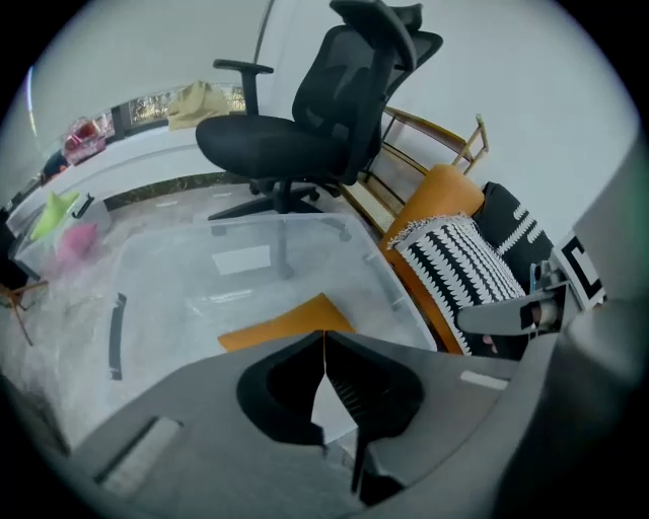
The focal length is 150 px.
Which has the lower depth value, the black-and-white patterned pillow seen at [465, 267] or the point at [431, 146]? the black-and-white patterned pillow seen at [465, 267]
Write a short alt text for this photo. A wide-angle view from a robot gripper shows a clear bin, an office chair and a seat piled with cushions.
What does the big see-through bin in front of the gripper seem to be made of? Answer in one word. Plastic
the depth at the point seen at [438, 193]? 35.1 centimetres
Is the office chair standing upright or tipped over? Standing upright
